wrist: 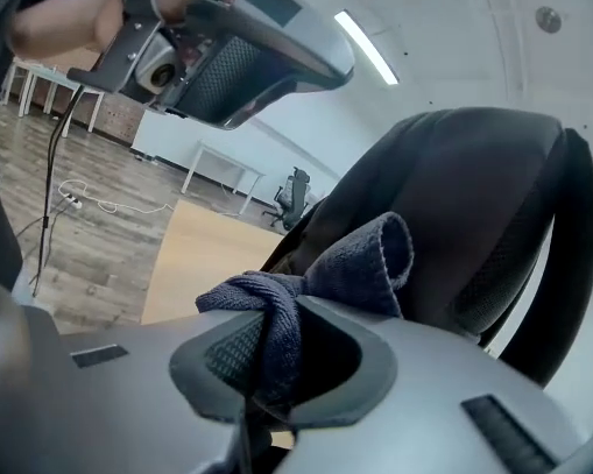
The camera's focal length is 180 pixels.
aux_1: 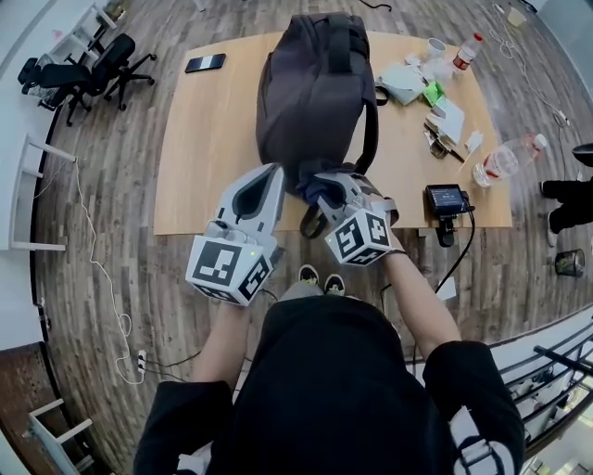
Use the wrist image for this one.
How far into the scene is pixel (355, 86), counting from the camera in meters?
The depth is 2.74 m.
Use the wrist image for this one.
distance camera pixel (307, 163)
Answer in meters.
The camera is 3.59 m from pixel (307, 163).
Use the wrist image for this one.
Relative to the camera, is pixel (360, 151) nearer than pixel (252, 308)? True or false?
false
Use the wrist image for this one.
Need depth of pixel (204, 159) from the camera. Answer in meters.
It's 2.73 m away.
